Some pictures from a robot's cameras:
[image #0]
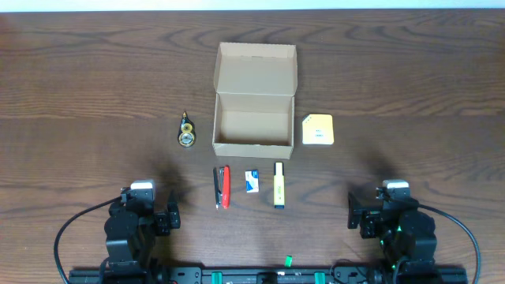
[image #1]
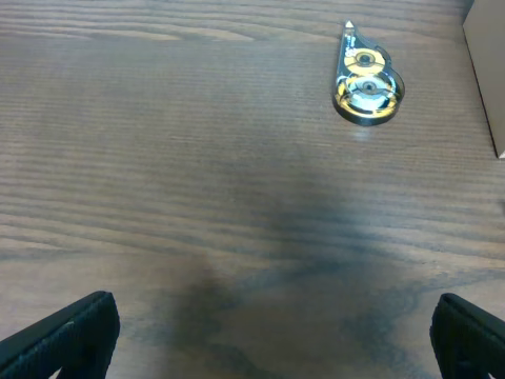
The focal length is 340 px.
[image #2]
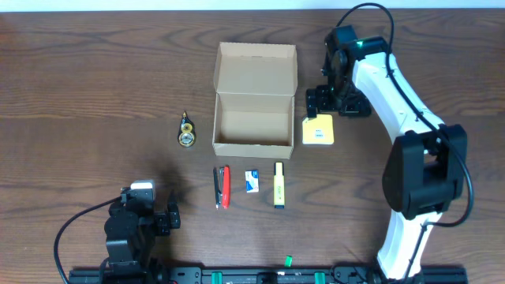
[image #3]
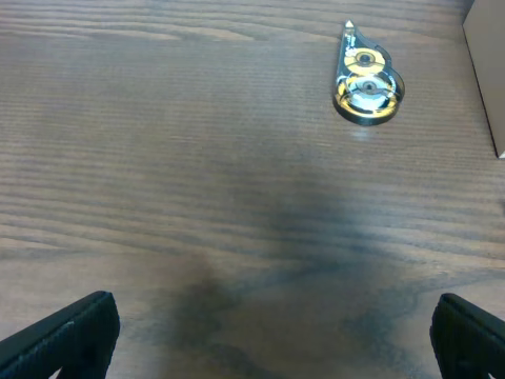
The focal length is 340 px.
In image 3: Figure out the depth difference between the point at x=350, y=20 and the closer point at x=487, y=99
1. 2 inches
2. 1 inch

1

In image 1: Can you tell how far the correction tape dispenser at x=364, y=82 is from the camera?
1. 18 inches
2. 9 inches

2

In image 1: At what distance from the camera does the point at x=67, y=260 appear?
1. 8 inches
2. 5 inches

1

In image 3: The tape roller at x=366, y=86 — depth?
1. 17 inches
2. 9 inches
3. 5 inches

2

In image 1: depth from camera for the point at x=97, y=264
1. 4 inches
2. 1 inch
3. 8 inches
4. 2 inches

3

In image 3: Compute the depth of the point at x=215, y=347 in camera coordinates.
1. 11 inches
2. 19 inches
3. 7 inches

3

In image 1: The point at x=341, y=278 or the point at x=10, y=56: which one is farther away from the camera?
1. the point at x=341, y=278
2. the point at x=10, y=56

2

